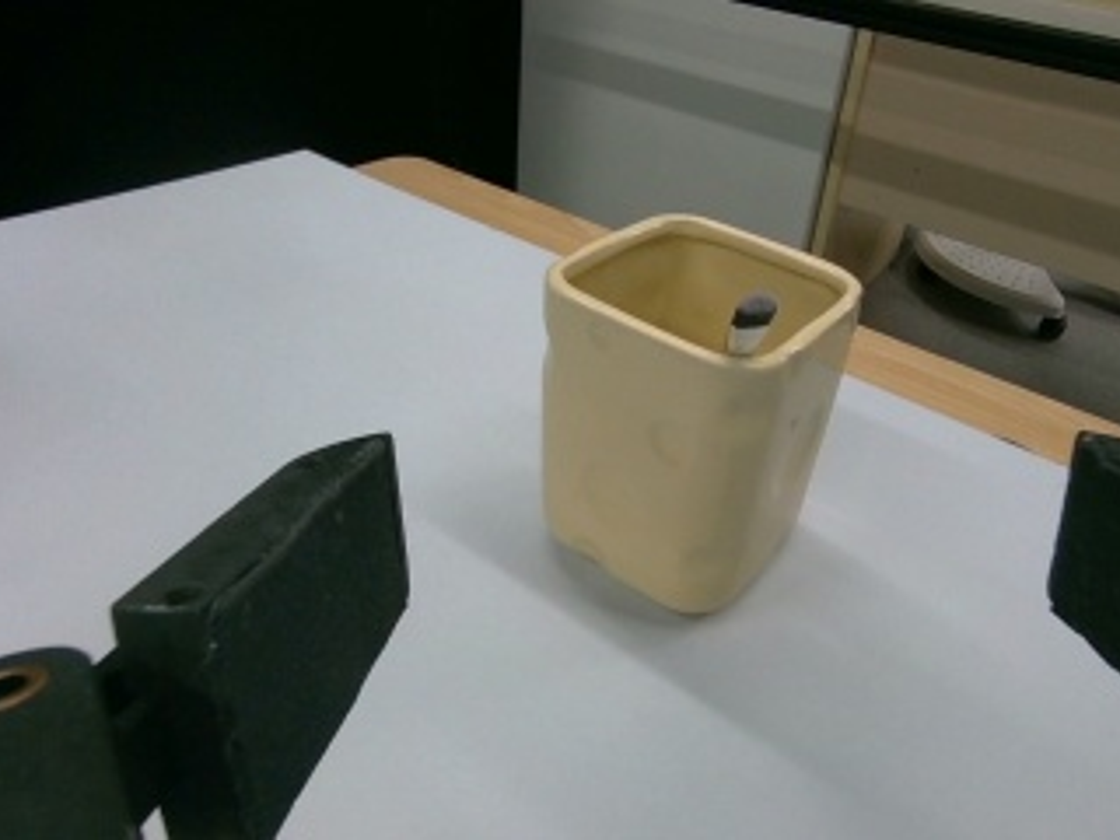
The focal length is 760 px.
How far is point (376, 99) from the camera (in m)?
1.306
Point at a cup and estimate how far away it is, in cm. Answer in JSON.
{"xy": [694, 411], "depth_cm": 21.0}
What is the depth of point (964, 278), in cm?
180.5
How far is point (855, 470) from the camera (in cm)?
34.3
